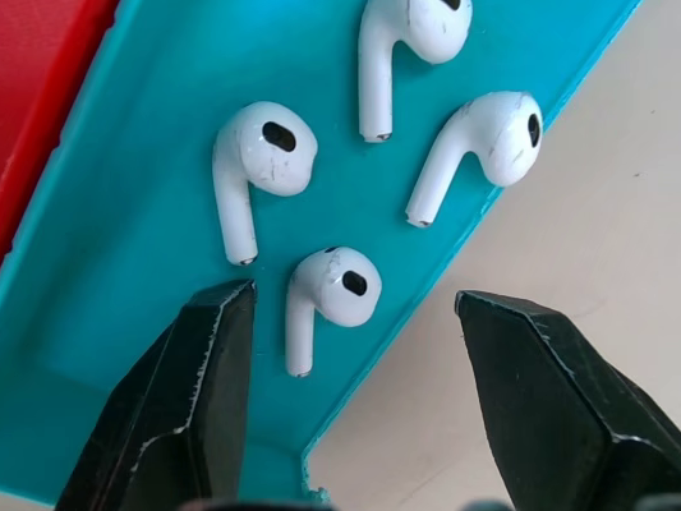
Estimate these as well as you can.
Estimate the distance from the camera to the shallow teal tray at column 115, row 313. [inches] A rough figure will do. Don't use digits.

Four inches

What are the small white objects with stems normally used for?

They are normally worn in the ears to listen to audio.

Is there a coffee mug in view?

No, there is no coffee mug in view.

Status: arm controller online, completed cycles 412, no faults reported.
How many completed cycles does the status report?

412 cycles

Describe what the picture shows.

Four white earbuds lie on a teal tray beside something red and a pale surface, with two black gripper jaws at the bottom of the view.

